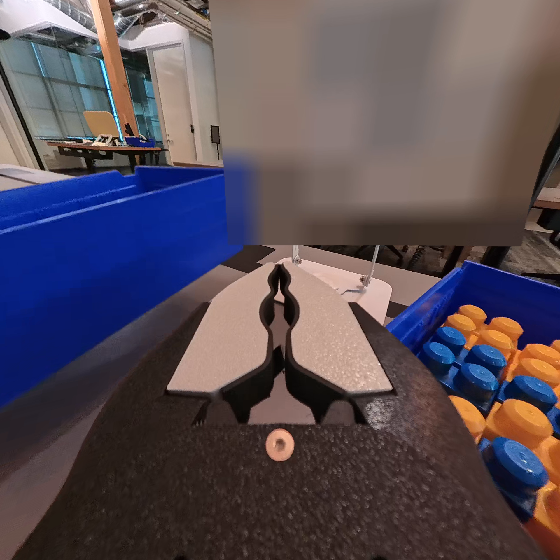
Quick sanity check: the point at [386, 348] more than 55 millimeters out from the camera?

yes

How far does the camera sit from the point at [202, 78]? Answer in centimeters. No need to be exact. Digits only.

441

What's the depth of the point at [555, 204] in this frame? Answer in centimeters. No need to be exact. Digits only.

109

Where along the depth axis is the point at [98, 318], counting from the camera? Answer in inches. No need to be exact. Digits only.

7

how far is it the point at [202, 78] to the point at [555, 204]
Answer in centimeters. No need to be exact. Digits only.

549

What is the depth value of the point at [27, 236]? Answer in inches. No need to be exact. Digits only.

5

